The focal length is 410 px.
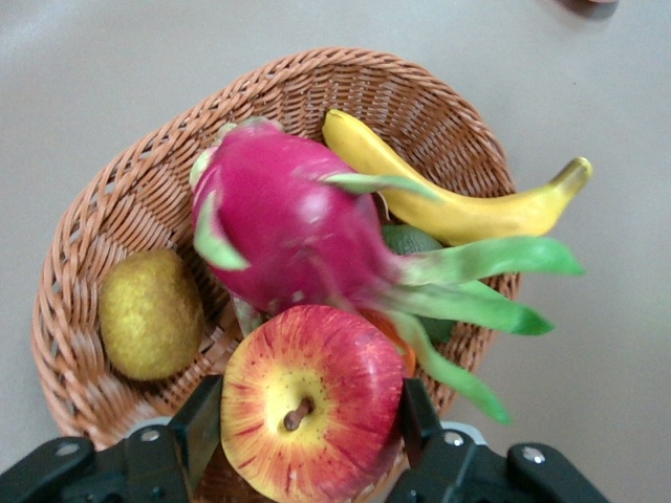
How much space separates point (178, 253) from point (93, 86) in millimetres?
139

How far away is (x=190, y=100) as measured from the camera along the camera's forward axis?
311 millimetres

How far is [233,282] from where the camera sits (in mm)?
210

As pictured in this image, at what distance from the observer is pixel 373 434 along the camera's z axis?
130 millimetres

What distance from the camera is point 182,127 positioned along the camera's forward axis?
0.787 feet

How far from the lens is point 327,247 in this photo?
20.3cm

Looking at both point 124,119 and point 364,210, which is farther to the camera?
point 124,119

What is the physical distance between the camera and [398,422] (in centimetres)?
13.8

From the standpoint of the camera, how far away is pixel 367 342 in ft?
0.465

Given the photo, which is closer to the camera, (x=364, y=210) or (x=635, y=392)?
(x=364, y=210)

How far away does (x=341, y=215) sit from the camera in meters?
0.205

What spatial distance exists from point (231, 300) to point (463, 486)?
0.672 ft

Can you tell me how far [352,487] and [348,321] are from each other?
5.4cm

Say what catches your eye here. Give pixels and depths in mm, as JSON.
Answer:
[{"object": "apple", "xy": [315, 403], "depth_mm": 137}]

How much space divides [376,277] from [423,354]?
0.201ft

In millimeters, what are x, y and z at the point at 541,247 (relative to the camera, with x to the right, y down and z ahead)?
(127, -5, 254)

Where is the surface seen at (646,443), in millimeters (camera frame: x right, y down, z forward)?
(304, 186, 399)
